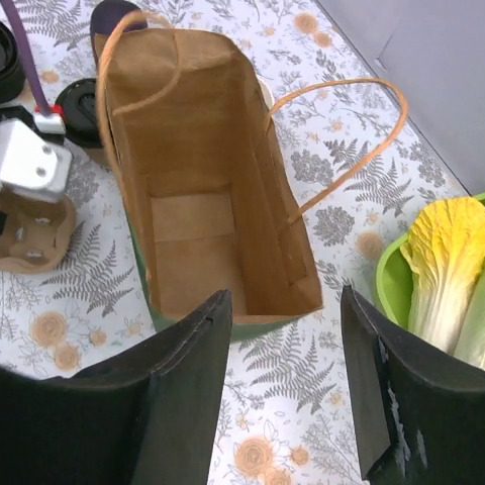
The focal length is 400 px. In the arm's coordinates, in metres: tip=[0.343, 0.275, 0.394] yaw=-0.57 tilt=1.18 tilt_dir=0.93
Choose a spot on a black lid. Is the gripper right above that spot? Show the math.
Black lid: pixel (75, 100)
Spot straight below the gripper: (240, 349)
Error right in the image ~ -0.200 m
Error up in the image ~ 0.262 m
Image right, in the arm's axes = (cos(yaw), sin(yaw)) = (cos(-0.57), sin(-0.57)) = (0.842, -0.540)
Image up, in the arm's axes = (-sin(yaw), cos(yaw)) = (0.540, 0.842)
Move = error right * image right + error up * image up = -0.200 * (0.842, -0.540) + 0.262 * (0.540, 0.842) = (-0.027, 0.329) m
Target = tip + move = (0.343, 0.275) + (-0.027, 0.329) = (0.316, 0.604) m
Distance to move = sqrt((-0.027)**2 + 0.329**2) = 0.330 m
Lined up (within 0.02 m)? 0.330 >= 0.02, so no
